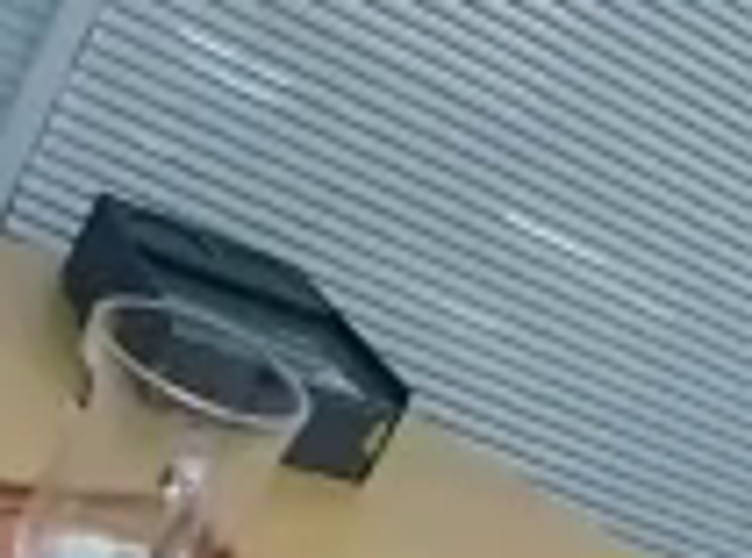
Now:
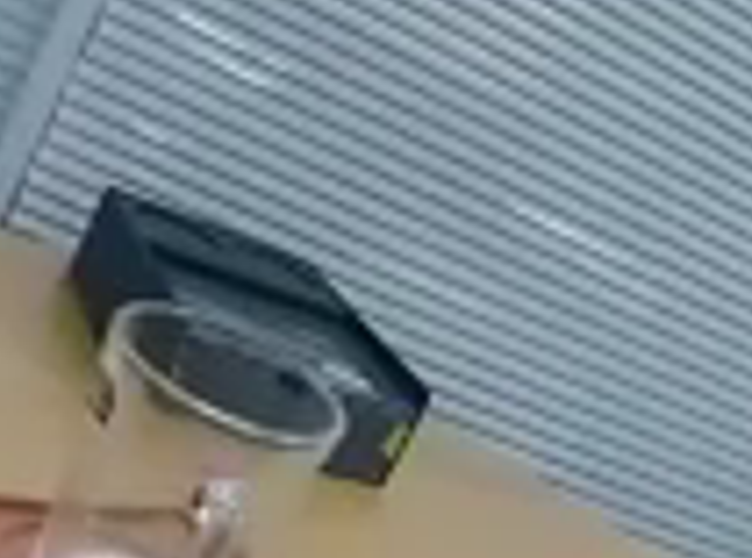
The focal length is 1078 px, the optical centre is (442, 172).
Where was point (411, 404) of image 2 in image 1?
[392, 402]
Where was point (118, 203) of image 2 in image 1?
[110, 208]
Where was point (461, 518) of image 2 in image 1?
[448, 520]
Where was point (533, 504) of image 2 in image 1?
[519, 506]
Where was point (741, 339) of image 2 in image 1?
[725, 343]
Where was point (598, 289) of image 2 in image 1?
[583, 293]
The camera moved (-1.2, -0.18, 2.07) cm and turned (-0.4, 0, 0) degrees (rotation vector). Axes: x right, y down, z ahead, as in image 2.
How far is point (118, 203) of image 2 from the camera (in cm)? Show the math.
In image 1: (110, 208)
Lens distortion: small
With the camera's turn undone = (110, 208) rotated by (0.4, 0, 0) degrees = (110, 200)
Parallax in x = 110 - 118 = -8 px, too small to triangulate
Depth by eye ~ 82.1 cm
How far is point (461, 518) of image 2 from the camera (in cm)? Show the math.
In image 1: (448, 520)
Lens distortion: too large to triangulate
Depth by eye ~ 77.3 cm
